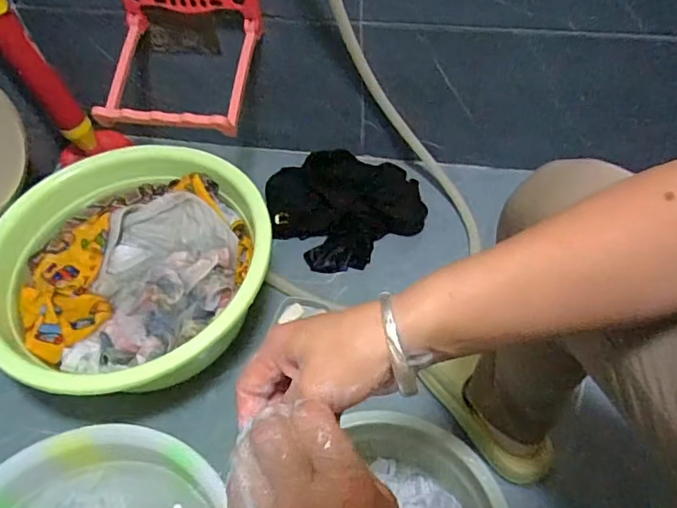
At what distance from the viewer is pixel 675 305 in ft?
1.004

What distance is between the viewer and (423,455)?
689 mm

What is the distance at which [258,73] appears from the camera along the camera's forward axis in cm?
94.0

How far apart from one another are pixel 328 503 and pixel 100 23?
3.151 feet

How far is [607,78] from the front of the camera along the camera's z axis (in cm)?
86.4

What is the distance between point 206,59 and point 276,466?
87.1cm

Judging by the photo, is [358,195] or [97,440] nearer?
[97,440]

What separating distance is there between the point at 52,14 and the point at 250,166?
0.432 metres

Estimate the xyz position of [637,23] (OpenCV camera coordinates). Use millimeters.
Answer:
(436, -336, 781)

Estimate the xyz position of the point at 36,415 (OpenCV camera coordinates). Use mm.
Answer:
(-437, 233, 774)

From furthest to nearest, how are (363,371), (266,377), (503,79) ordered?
(503,79) > (266,377) > (363,371)

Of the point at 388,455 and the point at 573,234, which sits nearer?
the point at 573,234

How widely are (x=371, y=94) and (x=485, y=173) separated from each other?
0.879 ft

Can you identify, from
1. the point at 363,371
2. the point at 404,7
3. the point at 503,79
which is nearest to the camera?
the point at 363,371

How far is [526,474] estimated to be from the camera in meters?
0.679

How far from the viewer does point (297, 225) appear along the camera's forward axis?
936mm

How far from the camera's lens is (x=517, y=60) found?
2.844 feet

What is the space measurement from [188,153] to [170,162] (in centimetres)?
3.1

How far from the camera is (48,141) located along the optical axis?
3.316 ft

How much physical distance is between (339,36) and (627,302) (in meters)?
0.691

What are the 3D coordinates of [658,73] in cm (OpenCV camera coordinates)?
(50.2, -28.2, 83.9)

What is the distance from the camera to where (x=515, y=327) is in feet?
1.003
